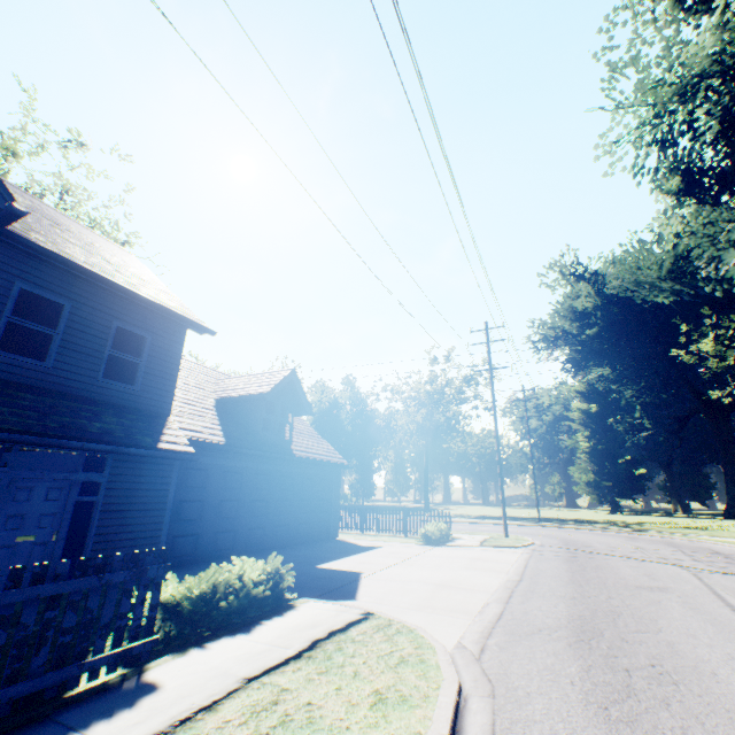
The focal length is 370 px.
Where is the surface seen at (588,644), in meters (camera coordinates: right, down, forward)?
(3.17, 3.98, 5.27)

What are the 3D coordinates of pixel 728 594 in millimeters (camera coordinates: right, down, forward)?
(8216, 5159, 8359)

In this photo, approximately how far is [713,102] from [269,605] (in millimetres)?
26541

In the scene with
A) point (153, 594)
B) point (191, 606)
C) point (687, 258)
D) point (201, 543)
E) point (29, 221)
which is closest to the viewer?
point (153, 594)

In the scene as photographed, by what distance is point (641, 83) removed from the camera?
20594 mm

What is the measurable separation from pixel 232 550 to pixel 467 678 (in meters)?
9.78

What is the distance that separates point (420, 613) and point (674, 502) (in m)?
80.7

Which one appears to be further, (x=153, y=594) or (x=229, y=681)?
(x=153, y=594)

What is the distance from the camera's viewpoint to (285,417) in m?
15.8

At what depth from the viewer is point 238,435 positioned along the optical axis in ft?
42.9

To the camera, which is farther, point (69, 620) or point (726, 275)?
point (726, 275)

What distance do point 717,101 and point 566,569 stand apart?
21.9 meters

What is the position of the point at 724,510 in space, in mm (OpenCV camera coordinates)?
(41602, 16681, 42875)

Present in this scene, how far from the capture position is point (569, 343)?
45688mm

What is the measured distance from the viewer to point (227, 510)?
11984 mm

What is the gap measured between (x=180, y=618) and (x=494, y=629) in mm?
4682

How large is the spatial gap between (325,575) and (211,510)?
14.3 feet

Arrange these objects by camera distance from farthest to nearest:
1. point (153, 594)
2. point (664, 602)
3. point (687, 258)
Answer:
1. point (687, 258)
2. point (664, 602)
3. point (153, 594)

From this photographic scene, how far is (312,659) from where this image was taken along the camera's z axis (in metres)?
4.45

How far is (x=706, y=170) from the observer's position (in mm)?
20109

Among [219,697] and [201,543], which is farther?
[201,543]

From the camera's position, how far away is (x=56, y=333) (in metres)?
8.23

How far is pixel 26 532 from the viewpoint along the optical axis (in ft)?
24.1
